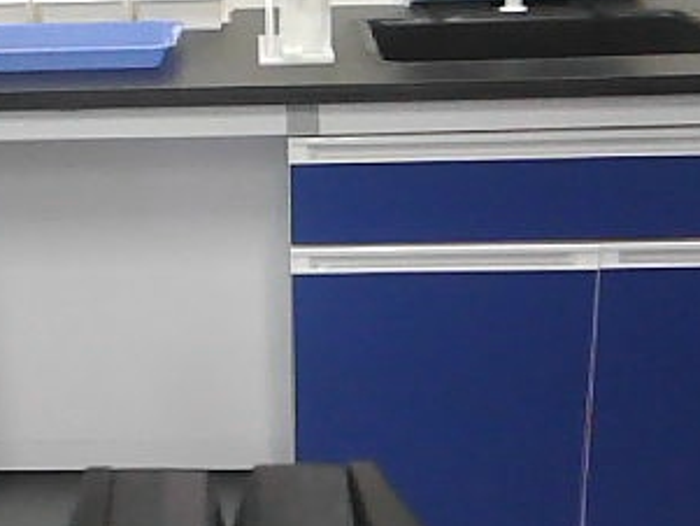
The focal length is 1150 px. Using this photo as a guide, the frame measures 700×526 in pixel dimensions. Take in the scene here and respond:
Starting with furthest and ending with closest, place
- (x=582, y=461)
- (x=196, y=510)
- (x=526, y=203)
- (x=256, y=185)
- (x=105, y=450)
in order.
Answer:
(x=105, y=450) → (x=256, y=185) → (x=582, y=461) → (x=526, y=203) → (x=196, y=510)

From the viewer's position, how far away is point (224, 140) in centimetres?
179.5

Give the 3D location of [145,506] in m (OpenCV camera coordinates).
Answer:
(-0.018, 0.022, 0.101)

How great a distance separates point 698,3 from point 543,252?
2.443 ft

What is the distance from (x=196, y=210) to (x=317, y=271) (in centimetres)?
39.9

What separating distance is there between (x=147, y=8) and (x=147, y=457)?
29.63 inches

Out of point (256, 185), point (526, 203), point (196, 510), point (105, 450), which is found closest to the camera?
point (196, 510)

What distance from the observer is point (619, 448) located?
1.602 m

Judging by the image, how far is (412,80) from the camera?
55.48 inches

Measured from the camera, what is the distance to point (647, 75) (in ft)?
4.654

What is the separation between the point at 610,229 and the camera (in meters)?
1.499

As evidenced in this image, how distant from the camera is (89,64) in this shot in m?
1.493

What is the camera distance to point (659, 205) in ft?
4.892

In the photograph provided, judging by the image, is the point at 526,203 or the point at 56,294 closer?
the point at 526,203

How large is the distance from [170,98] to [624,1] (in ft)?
3.131

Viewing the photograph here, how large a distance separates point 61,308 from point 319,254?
59.1 centimetres

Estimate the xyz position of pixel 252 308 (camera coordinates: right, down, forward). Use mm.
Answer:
(-161, 76, 1890)

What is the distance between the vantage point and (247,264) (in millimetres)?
1864

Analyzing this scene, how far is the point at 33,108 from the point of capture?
139.0 centimetres

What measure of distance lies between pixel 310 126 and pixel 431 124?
0.489 feet

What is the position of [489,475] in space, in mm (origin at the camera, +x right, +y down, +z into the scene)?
(189, 292, 1610)

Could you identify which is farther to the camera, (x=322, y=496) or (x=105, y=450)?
(x=105, y=450)
